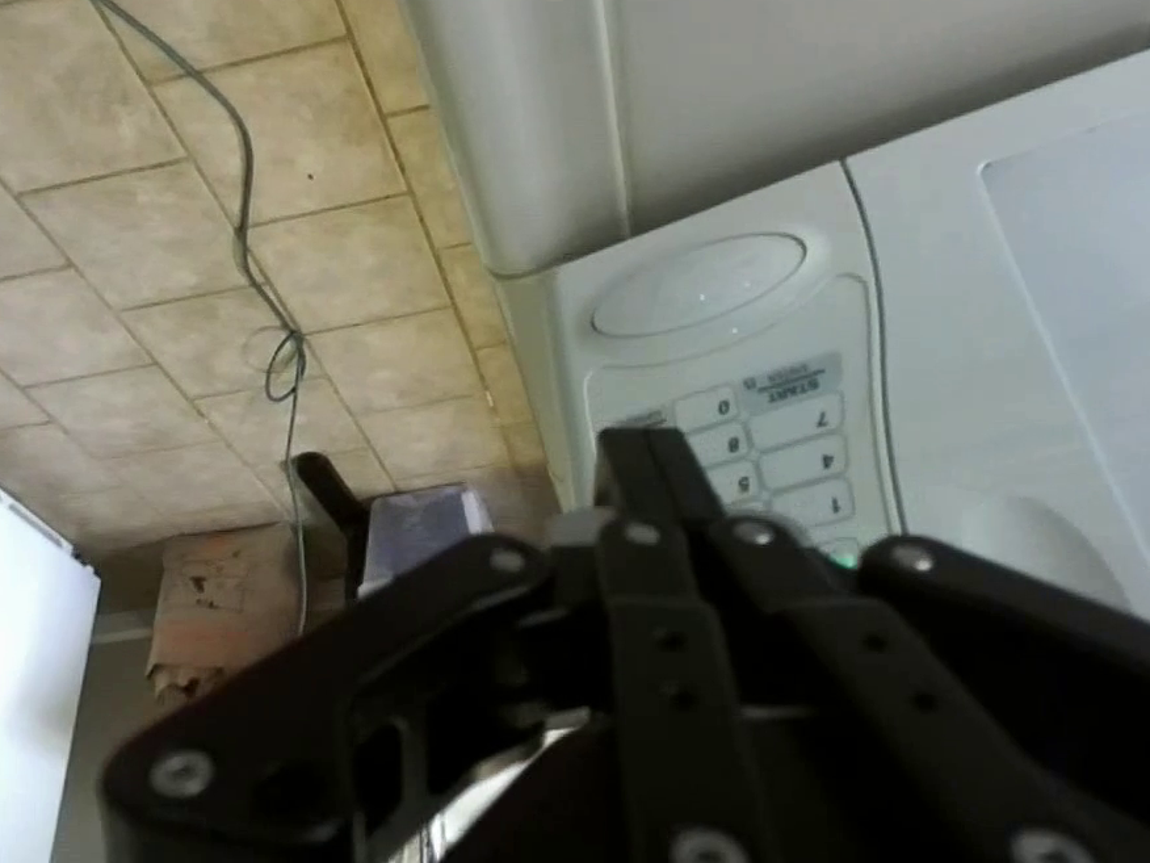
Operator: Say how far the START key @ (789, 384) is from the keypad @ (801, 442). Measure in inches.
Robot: roughly 0.7 inches
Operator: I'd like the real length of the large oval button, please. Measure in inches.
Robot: roughly 2.5 inches
